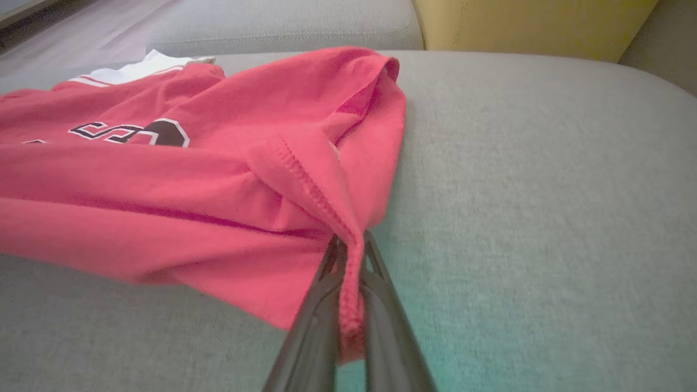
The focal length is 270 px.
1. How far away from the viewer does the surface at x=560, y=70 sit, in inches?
11.5in.
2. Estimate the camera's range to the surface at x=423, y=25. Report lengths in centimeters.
53.3cm.
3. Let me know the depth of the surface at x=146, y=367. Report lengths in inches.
4.9in.
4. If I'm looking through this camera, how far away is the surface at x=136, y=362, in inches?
5.0in.
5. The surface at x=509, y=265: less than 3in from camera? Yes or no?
No.
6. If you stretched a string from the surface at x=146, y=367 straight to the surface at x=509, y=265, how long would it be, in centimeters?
19.3cm.
